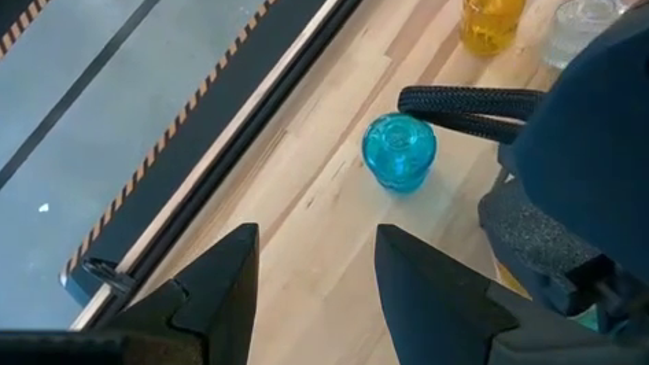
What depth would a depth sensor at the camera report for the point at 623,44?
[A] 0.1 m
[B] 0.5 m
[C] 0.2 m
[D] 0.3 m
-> A
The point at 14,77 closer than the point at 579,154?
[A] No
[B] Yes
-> A
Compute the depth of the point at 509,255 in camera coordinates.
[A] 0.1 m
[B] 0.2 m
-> B
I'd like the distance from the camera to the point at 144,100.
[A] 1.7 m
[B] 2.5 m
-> A
